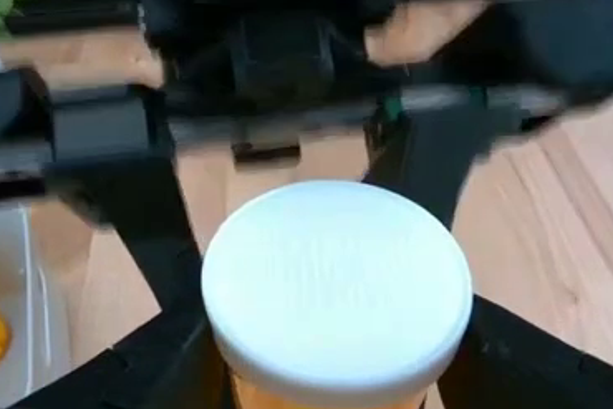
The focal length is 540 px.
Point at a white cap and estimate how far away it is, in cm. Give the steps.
Pixel: (335, 274)
Endpoints: (204, 294), (471, 294)
Size in the image = 471 − 204 = 267 px
Actual size ≈ 4.4 cm
Distance from the camera = focal length × actual size ÷ size in the image = 540 × 4.4 ÷ 267 = 8.9 cm
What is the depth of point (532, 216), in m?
0.356
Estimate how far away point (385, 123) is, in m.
0.142
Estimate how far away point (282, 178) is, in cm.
39.0
